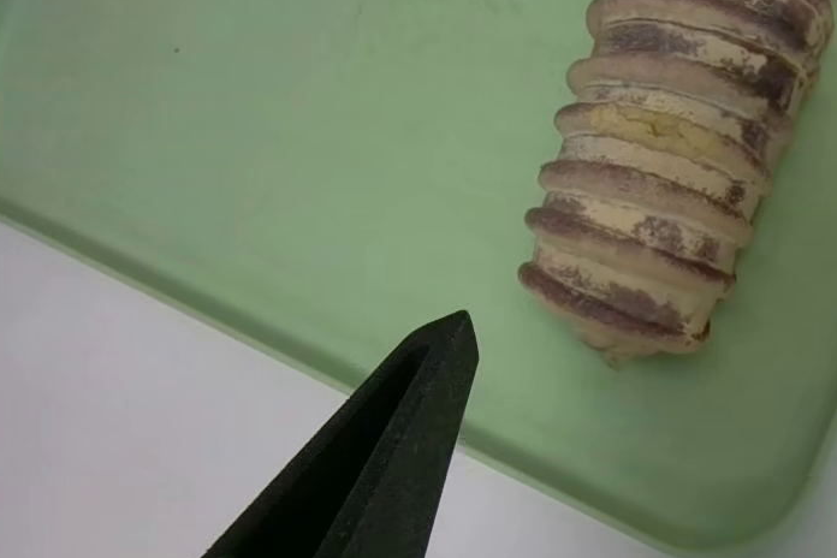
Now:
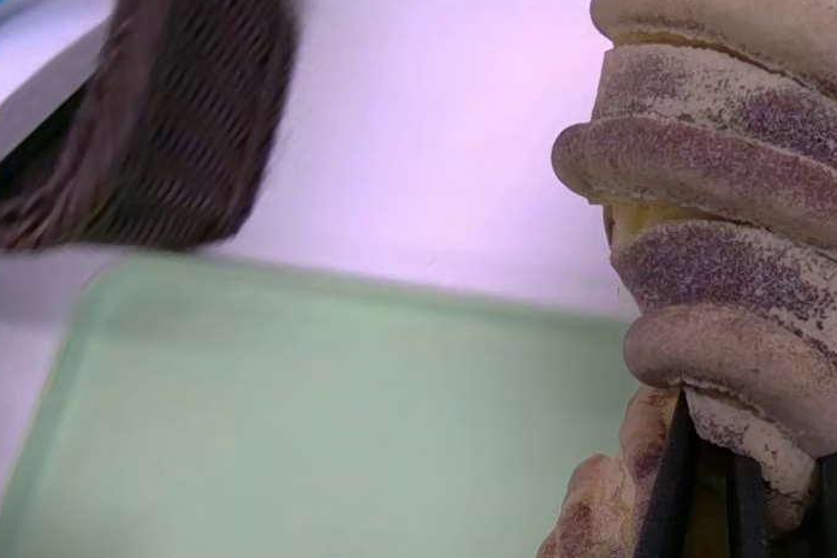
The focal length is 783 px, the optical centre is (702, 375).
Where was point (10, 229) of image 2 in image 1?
out of view
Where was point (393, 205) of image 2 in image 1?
out of view
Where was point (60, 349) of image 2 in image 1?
out of view
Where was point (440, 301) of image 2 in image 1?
out of view
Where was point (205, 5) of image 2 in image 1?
out of view
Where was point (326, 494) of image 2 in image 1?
out of view
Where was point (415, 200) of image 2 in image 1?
out of view
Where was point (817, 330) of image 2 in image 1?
moved
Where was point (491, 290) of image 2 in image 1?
out of view
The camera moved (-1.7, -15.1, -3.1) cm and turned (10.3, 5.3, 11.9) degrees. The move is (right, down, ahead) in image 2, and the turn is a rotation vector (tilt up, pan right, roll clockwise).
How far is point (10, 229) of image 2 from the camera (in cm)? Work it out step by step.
Match in image 1: out of view, so can't triangulate
Depth ≈ 29.0 cm
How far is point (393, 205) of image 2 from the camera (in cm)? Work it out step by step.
Match in image 1: out of view, so can't triangulate
Depth ≈ 36.5 cm
